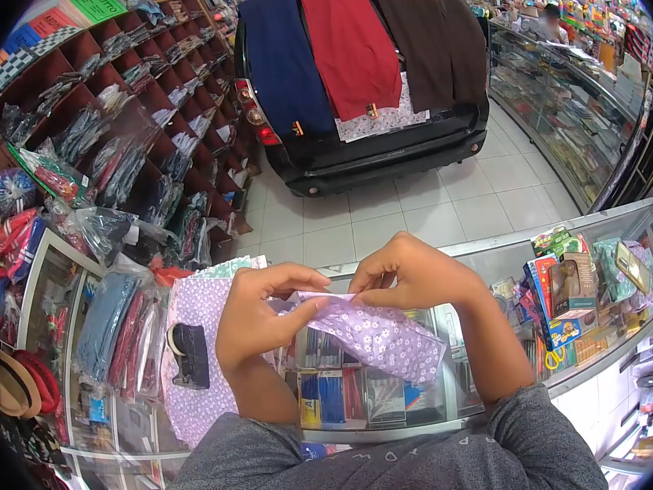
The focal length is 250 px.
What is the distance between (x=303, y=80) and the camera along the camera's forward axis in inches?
38.12

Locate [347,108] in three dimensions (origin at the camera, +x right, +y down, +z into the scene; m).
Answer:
(0.093, -0.642, 1.056)

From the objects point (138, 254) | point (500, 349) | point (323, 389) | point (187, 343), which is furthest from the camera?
point (138, 254)

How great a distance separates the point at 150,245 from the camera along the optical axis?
1.052 metres

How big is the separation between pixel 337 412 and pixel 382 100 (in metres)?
1.248

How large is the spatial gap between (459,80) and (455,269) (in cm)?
125.7

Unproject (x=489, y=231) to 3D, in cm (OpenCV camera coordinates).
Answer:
(111.5, -9.0, 145.3)

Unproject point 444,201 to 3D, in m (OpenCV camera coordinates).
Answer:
(0.875, -0.320, 1.699)

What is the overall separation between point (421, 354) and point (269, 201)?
2.127 m

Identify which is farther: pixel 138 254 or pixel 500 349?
pixel 138 254

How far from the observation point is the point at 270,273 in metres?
0.234

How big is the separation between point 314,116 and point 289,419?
3.963ft

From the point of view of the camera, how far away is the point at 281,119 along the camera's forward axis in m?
1.150

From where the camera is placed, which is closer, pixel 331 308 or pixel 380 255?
pixel 380 255

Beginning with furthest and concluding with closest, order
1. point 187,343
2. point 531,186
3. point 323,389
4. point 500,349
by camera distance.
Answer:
1. point 531,186
2. point 323,389
3. point 187,343
4. point 500,349

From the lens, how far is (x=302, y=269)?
24.4 centimetres

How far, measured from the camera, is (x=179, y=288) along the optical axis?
24.01 inches

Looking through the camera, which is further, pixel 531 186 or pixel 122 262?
pixel 531 186

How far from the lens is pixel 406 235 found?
248 millimetres

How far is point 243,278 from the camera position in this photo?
0.747 feet

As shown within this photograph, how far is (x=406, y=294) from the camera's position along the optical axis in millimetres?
238

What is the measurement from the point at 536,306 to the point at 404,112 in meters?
1.118

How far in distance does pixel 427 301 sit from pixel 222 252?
6.063 ft
